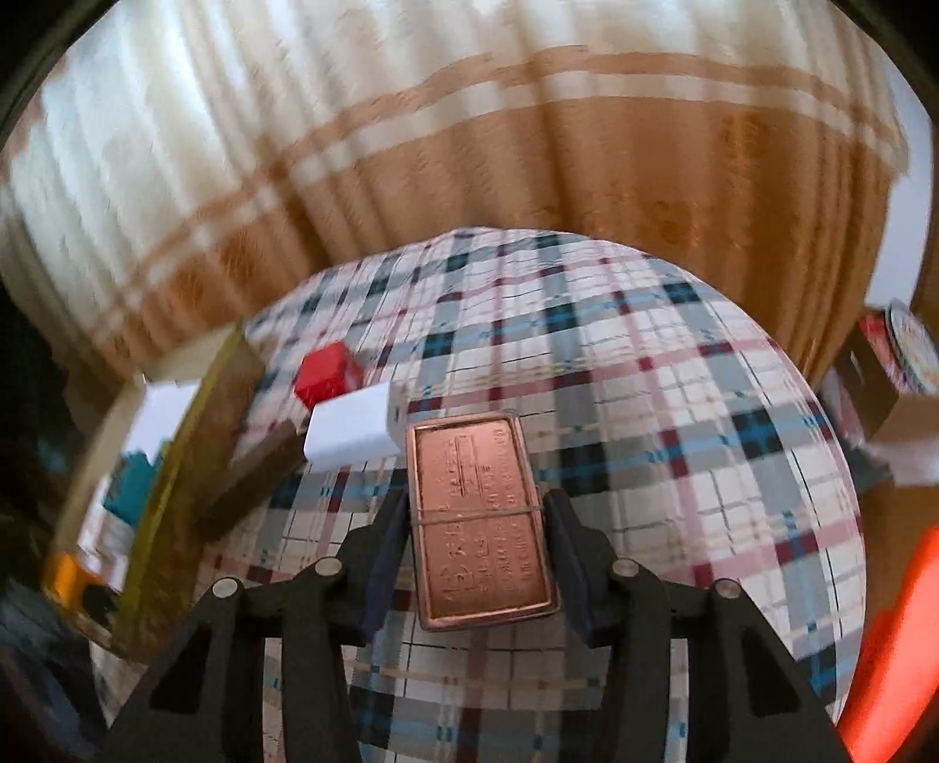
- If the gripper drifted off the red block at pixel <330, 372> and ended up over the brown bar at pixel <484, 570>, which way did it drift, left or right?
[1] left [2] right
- 2
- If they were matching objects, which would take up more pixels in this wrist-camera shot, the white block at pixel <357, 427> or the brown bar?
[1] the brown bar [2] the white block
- 1
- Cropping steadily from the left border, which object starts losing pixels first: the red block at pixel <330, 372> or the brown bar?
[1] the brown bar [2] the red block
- 2
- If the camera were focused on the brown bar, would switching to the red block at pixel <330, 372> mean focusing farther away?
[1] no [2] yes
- 2
